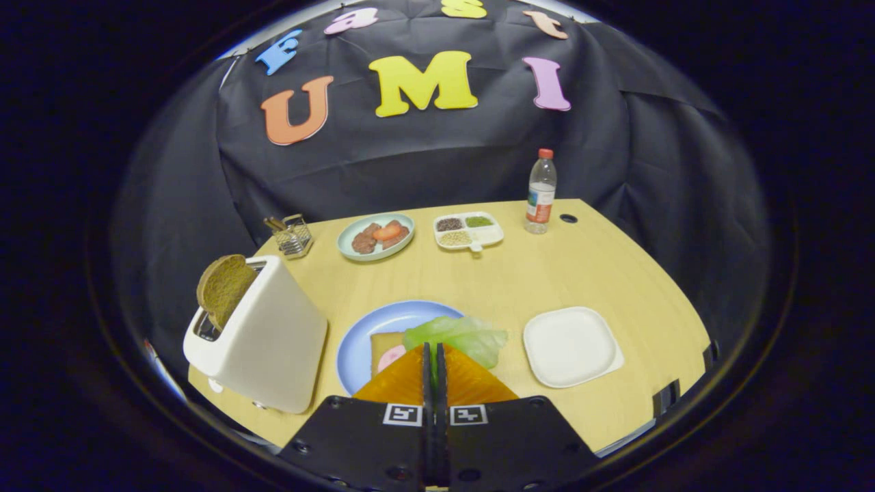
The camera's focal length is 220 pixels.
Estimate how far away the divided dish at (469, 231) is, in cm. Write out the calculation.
Real size ≈ 17.2 cm
Opposite edges: (433, 231), (503, 231)
Apparent size = 503 - 433 = 70 px
Distance = focal length · real size / apparent size = 220 · 17.2 / 70 = 54.1 cm
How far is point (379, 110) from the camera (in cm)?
60.0
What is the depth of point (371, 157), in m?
0.697
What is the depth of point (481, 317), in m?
0.329
